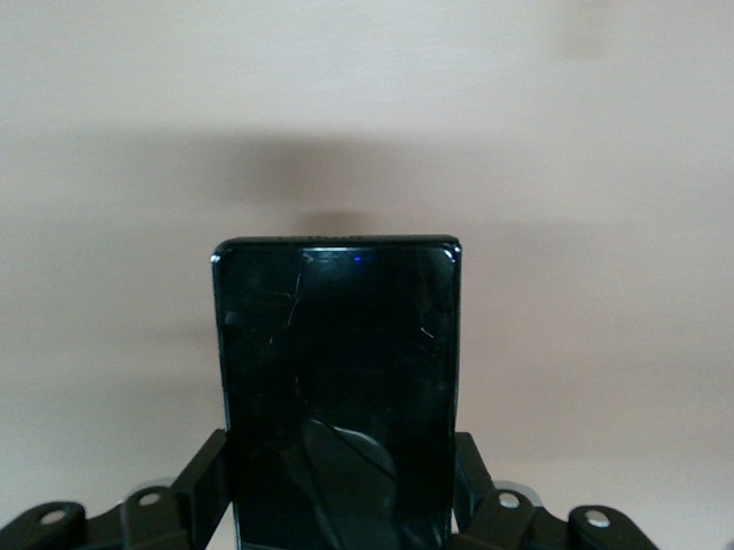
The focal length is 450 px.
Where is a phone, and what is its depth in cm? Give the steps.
Pixel: (337, 329)
Endpoints: (224, 393), (455, 393)
Size in the image = 455 - 224 = 231 px
Actual size ~ 7.1 cm
Distance = focal length * actual size / size in the image = 450 * 7.1 / 231 = 13.8 cm
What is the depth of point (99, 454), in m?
0.270
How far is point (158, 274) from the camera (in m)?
0.231
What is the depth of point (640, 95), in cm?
21.6
